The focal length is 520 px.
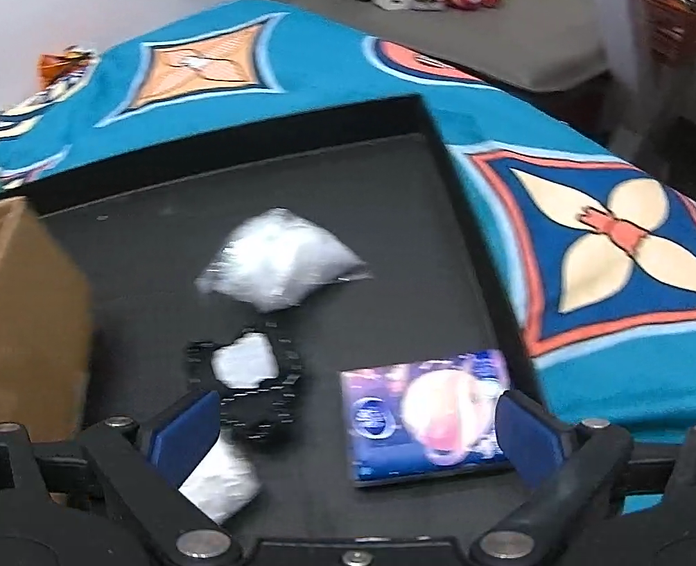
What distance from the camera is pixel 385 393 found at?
0.214m

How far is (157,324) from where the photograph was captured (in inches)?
11.02

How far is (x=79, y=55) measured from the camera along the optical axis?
116.0cm

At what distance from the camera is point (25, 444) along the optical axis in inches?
3.10

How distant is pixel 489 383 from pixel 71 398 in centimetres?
19.6

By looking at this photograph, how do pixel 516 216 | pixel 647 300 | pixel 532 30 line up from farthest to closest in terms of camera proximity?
pixel 532 30, pixel 516 216, pixel 647 300

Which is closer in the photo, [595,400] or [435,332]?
[595,400]

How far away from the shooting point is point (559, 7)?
608 millimetres

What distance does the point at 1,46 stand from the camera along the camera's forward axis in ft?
3.702

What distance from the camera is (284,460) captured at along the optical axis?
221 mm

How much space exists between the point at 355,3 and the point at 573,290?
22.83 inches

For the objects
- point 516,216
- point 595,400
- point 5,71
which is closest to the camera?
point 595,400

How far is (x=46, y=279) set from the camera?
21.8 cm

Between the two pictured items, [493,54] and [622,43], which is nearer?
[622,43]

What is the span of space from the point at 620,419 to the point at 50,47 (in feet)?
5.301

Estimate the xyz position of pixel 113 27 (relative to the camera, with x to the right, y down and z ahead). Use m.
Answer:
(-0.718, -0.770, 1.312)

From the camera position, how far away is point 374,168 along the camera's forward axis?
0.341 meters

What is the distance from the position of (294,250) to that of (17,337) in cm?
13.9

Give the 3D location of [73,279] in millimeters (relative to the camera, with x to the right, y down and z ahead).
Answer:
(-142, -1, 240)

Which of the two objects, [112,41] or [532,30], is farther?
[112,41]

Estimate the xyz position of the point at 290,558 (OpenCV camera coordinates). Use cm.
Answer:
(-0.7, 3.3, 5.6)

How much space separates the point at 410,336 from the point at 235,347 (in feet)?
0.283

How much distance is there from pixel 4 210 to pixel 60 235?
13.8 centimetres
